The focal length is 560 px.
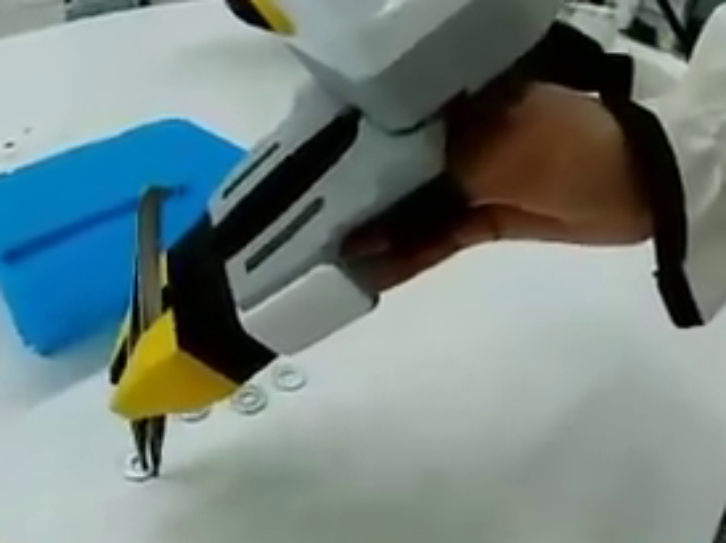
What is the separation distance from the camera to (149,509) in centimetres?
19.4

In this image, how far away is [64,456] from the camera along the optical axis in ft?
0.671

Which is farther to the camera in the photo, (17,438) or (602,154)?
(17,438)

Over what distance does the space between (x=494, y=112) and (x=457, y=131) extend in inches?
0.51

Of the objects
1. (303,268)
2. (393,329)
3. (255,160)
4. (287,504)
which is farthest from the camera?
(393,329)

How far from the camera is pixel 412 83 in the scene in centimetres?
11.8

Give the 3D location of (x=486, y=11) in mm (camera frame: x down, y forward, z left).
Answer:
(-56, 111, -28)

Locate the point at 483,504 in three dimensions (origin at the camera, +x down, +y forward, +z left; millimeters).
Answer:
(97, 216, -52)

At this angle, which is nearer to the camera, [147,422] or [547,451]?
[147,422]

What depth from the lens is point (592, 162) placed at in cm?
14.7

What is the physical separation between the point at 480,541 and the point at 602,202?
0.451ft

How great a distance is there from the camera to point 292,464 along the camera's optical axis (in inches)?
8.72

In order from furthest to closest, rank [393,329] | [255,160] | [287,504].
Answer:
[393,329] → [287,504] → [255,160]

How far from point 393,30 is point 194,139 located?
28.8cm

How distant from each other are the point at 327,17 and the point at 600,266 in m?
0.320

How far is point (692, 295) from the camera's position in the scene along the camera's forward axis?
0.169 metres

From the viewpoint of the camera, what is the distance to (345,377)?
266mm

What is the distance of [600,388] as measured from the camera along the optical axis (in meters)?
0.278

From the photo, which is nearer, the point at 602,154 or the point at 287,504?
the point at 602,154

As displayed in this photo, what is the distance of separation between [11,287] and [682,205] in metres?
0.265

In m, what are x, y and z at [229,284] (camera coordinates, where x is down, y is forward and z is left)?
(0.004, 0.154, 0.038)

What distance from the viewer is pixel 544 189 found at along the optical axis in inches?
5.75

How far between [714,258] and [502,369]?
140mm
